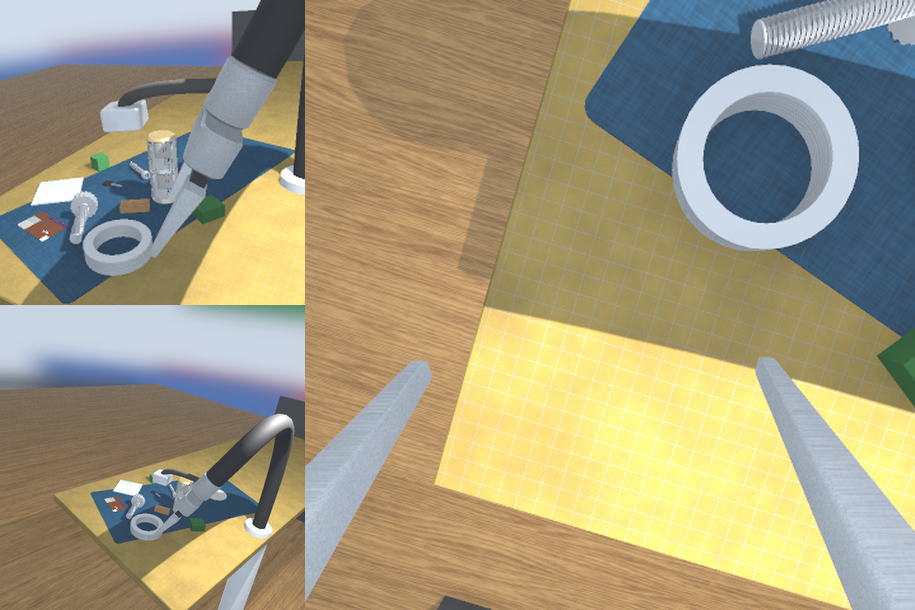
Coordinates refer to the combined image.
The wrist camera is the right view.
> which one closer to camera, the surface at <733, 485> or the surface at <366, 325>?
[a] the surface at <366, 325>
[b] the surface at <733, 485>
b
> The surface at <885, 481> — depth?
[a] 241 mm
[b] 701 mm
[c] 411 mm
a
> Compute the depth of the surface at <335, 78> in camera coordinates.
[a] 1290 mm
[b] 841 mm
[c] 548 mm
b
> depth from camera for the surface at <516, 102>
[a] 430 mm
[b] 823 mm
b
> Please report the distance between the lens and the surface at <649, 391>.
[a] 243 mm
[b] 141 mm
a
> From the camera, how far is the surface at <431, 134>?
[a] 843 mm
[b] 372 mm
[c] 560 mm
a
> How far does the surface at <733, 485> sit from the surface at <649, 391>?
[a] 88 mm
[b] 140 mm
a
